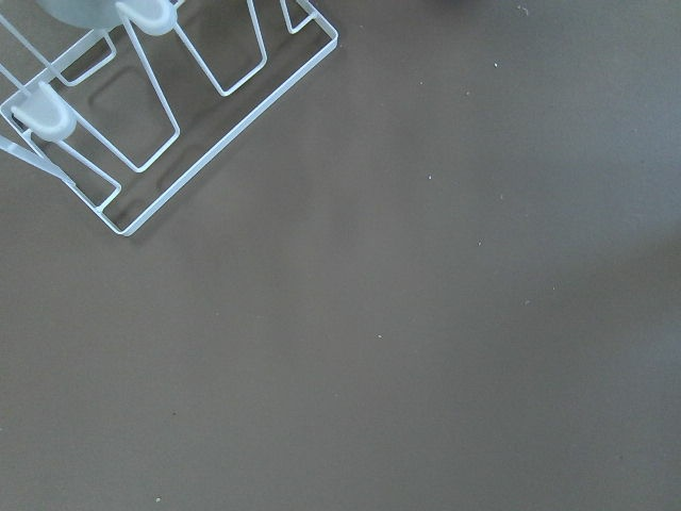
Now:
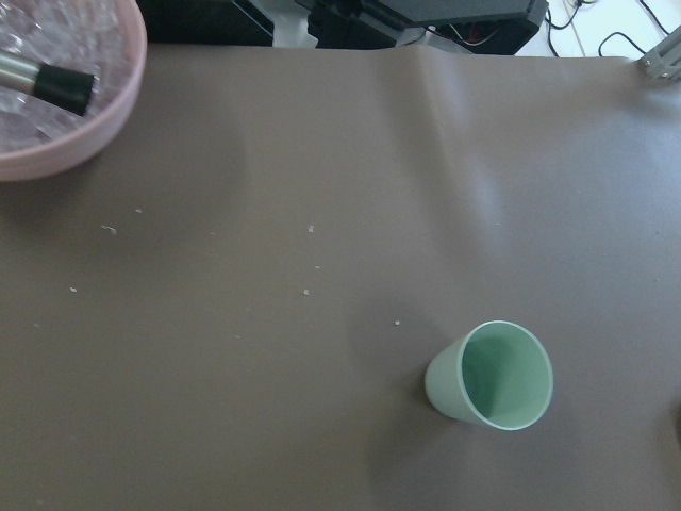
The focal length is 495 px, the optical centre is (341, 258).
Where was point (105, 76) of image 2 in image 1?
out of view
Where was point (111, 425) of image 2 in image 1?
[525, 189]
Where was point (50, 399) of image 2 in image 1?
[477, 159]
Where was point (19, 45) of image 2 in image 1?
out of view
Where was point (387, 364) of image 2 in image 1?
out of view
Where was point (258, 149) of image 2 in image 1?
out of view
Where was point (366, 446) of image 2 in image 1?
out of view
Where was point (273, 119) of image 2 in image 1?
out of view
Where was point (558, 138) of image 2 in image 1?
out of view
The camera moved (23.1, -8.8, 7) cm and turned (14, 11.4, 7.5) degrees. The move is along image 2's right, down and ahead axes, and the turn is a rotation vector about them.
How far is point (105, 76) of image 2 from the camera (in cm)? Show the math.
Match in image 1: out of view, so can't triangulate
Depth by eye ≈ 38.3 cm
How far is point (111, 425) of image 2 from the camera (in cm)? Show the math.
Match in image 1: (525, 189)
Lens distortion: small
Corrected for the turn = (525, 189) rotated by (-14, -11.4, -7.5) degrees = (416, 295)
Shift in x = 416 - 111 = 305 px
Pixels from centre = 416 - 341 = 75 px
Depth = (focal length × move right - pixels from centre × move ahead) / shift = (495 × 23.1 - 75 × 7) / 305 = (11434.5 - 525) / 305 = 10909.5 / 305 = 35.8 cm
